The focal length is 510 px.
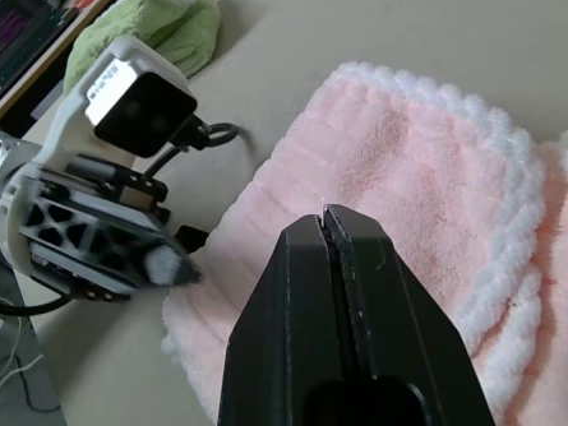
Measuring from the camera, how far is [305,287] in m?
0.069

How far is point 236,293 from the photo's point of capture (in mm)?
188

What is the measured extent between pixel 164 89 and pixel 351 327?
191 millimetres

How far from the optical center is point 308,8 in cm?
35.7

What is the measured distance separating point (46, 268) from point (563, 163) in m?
0.201

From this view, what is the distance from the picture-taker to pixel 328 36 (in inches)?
12.45

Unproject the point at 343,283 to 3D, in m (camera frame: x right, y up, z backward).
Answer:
(0.009, -0.010, -0.074)

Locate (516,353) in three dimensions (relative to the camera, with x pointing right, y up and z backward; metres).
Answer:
(0.053, -0.032, -0.116)

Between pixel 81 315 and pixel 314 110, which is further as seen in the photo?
pixel 81 315

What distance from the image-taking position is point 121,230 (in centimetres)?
18.4

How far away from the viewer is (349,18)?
0.313 meters

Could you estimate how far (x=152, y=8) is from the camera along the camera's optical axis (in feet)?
1.295

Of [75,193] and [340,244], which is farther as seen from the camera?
[75,193]

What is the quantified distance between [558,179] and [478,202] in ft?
0.070

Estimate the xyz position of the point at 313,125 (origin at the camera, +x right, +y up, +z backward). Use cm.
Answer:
(1.2, 3.8, -21.6)

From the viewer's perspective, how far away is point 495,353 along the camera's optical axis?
119 millimetres

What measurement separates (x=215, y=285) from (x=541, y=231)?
0.116m

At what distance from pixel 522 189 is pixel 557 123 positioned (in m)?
0.057

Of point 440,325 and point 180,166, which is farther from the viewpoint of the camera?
point 180,166

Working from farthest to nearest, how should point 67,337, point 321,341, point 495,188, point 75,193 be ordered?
point 67,337
point 75,193
point 495,188
point 321,341

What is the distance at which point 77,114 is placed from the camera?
227mm

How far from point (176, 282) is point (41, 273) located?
0.080 m

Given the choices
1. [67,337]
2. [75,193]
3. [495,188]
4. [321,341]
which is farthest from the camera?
[67,337]
